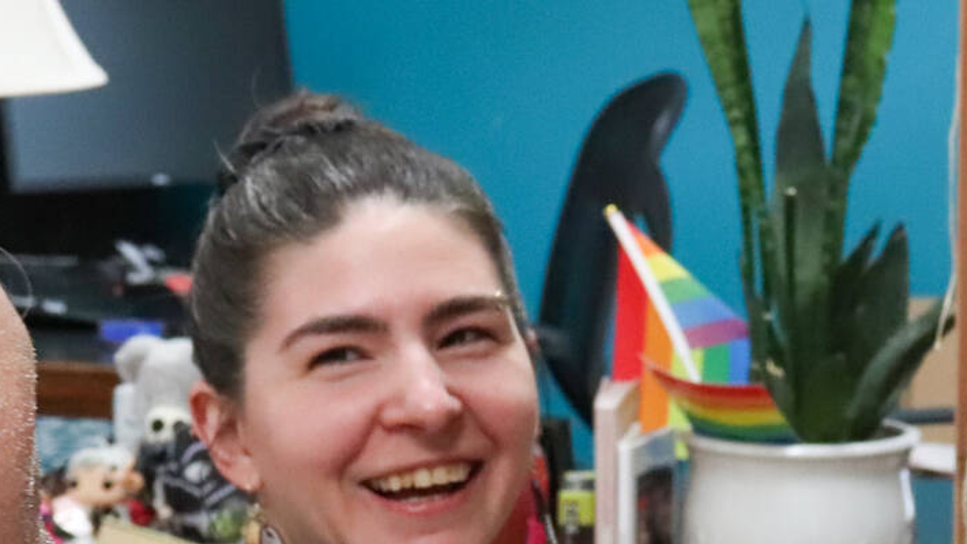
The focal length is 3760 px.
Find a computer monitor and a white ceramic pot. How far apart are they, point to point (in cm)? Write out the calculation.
Computer monitor: at (150, 86), depth ≈ 459.1 cm
White ceramic pot: at (800, 535), depth ≈ 244.4 cm
Difference in the image plane ≈ 77.8 cm
Depth difference = 459.1 − 244.4 = 214.7 cm
Straight-line distance = √(difference in the image plane² + depth difference²) = √(77.8² + 214.7²) = 228.4 cm
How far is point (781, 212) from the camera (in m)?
2.370
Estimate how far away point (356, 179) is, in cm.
213.6
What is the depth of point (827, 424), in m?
2.409
